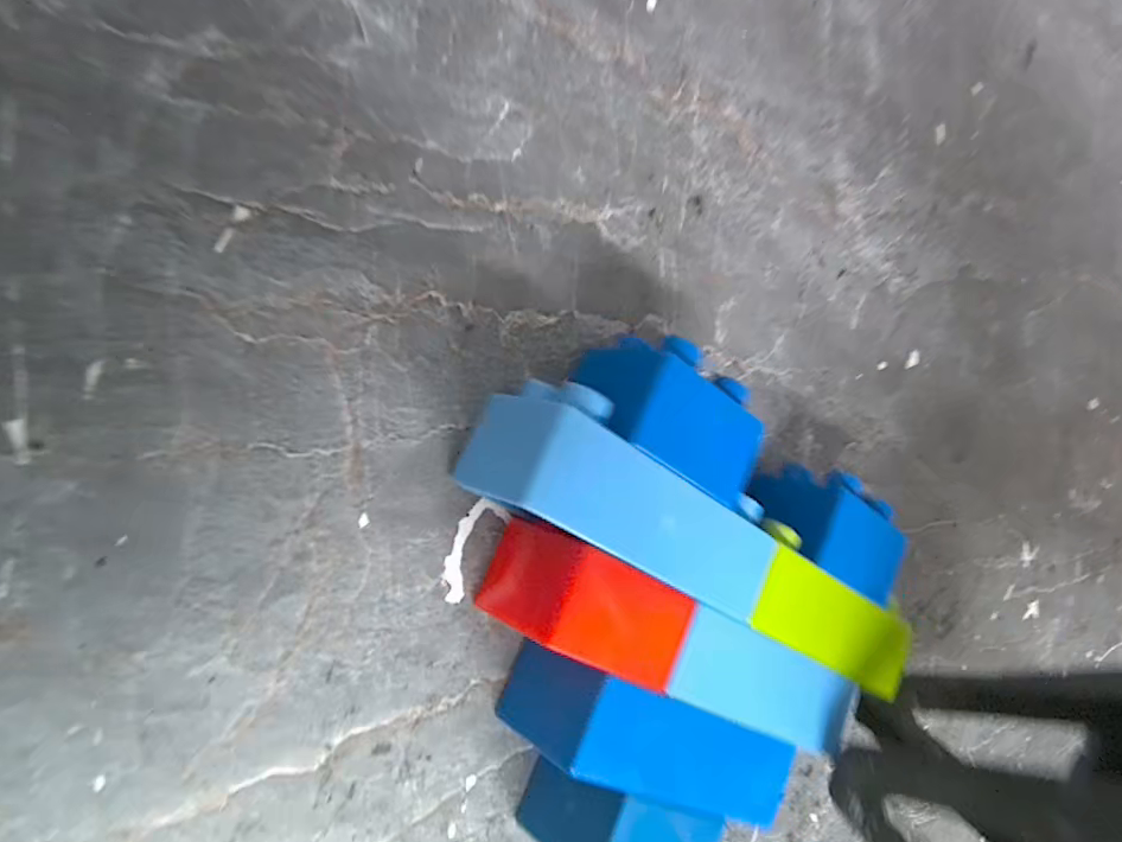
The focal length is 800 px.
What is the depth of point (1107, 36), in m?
0.323
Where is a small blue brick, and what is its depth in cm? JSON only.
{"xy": [623, 739], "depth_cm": 15.7}
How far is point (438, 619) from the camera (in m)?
0.164
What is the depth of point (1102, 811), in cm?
15.9
